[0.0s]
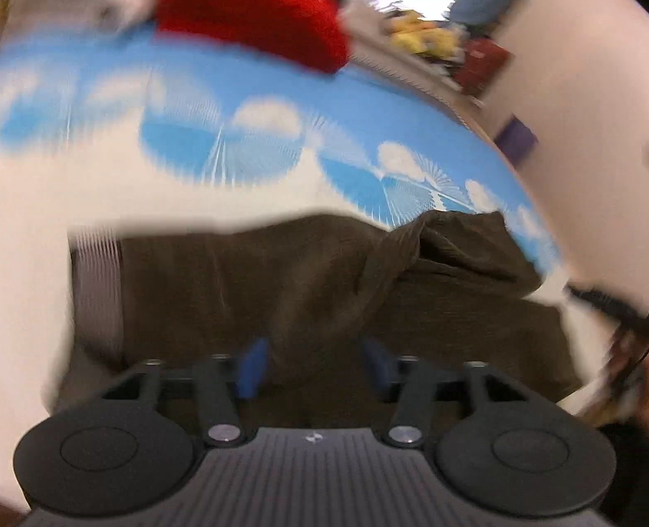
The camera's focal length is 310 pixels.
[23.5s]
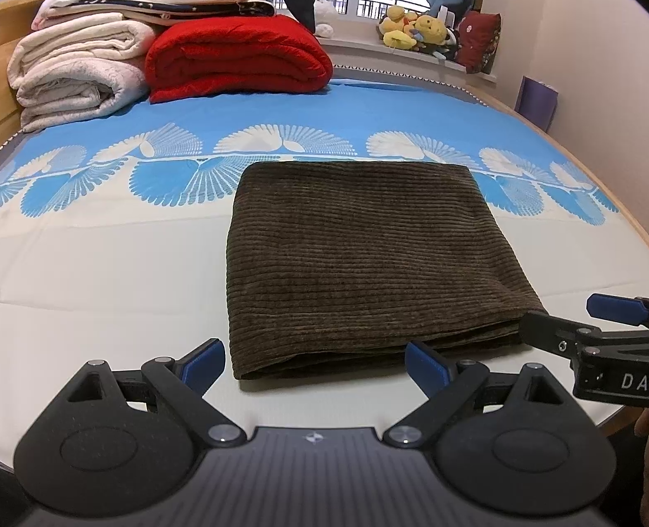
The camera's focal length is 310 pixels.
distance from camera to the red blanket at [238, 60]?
71.3 cm
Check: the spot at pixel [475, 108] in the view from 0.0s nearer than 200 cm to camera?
yes
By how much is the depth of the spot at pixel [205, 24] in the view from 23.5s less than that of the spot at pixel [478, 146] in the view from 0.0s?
43.4 cm
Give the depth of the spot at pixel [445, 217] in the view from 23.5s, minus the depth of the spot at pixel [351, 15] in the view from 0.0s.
-70.1 cm
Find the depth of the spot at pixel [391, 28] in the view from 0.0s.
115.8 cm
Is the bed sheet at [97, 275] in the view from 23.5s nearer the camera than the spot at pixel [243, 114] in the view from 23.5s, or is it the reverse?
the bed sheet at [97, 275] in the view from 23.5s
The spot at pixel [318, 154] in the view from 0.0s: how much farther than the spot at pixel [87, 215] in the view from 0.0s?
25.4 cm
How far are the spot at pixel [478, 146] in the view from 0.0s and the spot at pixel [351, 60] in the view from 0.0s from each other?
61.1 cm
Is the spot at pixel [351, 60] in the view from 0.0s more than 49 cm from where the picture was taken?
yes
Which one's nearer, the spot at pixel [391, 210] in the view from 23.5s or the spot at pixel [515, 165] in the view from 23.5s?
the spot at pixel [391, 210] in the view from 23.5s
